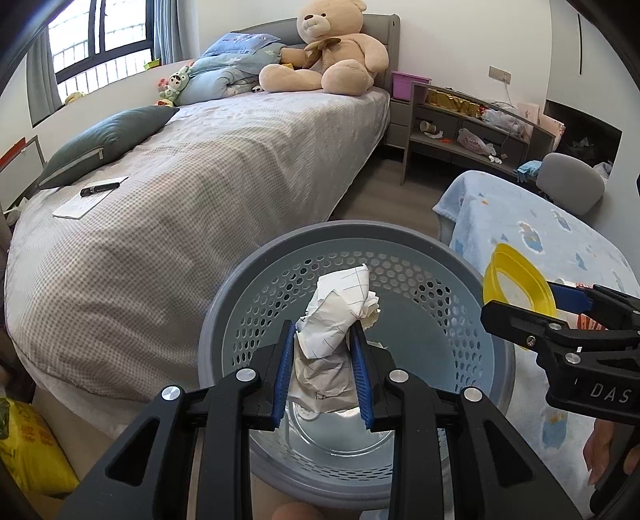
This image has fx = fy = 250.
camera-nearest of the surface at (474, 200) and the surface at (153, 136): the surface at (474, 200)
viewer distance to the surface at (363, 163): 1080 millimetres
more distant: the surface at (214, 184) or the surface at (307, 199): the surface at (307, 199)
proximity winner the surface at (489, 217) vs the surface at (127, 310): the surface at (127, 310)
